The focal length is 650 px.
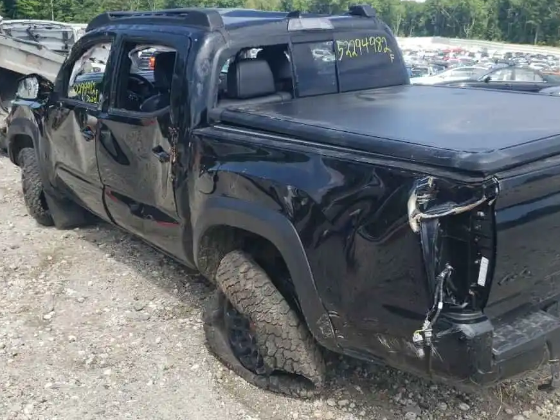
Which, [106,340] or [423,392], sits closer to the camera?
[423,392]

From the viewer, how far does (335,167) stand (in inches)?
107

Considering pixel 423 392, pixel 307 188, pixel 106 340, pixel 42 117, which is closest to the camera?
pixel 307 188

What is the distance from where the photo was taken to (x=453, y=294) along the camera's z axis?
8.03 ft

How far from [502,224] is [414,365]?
71cm

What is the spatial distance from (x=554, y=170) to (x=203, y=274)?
2.15 m

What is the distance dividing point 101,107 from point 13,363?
1.69 m

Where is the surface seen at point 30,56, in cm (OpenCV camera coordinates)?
(-313, -192, 845)

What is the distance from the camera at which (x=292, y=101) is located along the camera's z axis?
154 inches

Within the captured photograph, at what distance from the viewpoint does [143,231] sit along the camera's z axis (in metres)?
4.37

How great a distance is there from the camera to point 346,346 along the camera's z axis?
9.56 feet

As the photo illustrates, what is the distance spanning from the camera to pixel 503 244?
7.72 ft

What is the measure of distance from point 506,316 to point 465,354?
33 cm

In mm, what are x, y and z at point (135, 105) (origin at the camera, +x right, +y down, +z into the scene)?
(-937, -685, 4348)

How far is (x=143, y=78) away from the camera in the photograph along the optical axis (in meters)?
4.50

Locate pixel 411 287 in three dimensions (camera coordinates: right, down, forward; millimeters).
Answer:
(508, 297, 2490)

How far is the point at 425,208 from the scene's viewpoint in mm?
2375

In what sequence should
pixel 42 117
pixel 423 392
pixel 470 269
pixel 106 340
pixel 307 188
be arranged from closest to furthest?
pixel 470 269 < pixel 307 188 < pixel 423 392 < pixel 106 340 < pixel 42 117

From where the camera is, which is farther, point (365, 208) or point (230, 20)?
point (230, 20)

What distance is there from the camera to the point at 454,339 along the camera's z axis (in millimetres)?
2424

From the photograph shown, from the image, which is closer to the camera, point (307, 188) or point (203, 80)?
point (307, 188)

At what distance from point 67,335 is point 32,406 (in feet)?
2.68

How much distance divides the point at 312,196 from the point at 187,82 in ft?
3.93
